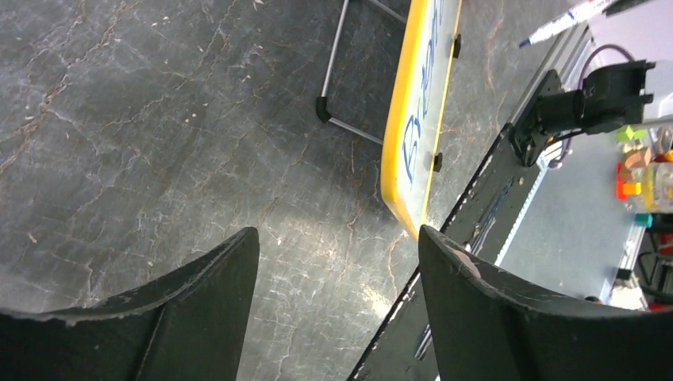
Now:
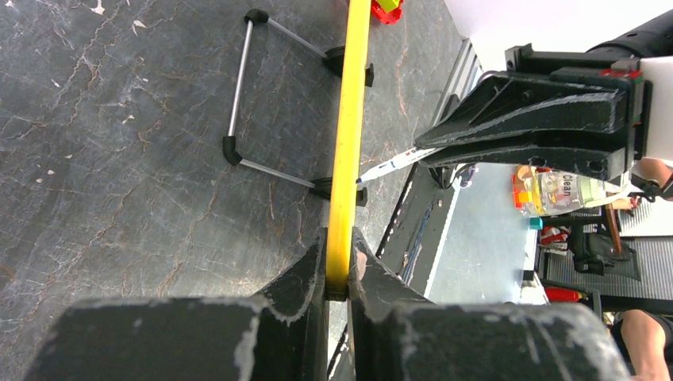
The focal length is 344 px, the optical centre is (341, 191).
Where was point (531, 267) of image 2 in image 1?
[629, 267]
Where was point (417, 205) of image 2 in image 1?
[495, 179]
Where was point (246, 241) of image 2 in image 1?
[329, 188]
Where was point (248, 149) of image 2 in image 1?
[336, 109]
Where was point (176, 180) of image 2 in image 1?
[278, 130]
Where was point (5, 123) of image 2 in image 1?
[169, 77]
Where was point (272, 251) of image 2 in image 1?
[350, 200]
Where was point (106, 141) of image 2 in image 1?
[230, 95]
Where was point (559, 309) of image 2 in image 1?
on the gripper
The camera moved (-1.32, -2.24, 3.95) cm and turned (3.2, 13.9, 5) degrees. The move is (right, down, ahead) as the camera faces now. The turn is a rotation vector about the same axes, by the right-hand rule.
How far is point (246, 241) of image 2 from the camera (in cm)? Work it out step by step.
Match in image 1: (329, 188)
Lens distortion: small
With the camera's turn undone = (329, 188) rotated by (-3.2, -13.9, -5) degrees = (244, 212)
Shift in y = 212 - 241 = -29 px
Pixels from centre = 212 - 191 = 21 px
Depth = (focal length * move down - pixels from centre * move ahead) / shift = (344 * (-2.24) - 21 * 3.95) / (-29) = (-770.56 - 82.95) / (-29) = -853.51 / (-29) = 29.4 cm
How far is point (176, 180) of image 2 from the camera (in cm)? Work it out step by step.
Match in image 1: (278, 130)
Lens distortion: small
With the camera's turn undone = (278, 130) rotated by (-3.2, -13.9, -5) degrees = (182, 156)
Shift in y = 156 - 180 = -24 px
Pixels from centre = 156 - 191 = -35 px
Depth = (focal length * move down - pixels from centre * move ahead) / shift = (344 * (-2.24) - (-35) * 3.95) / (-24) = (-770.56 - (-138.25)) / (-24) = -632.31 / (-24) = 26.3 cm
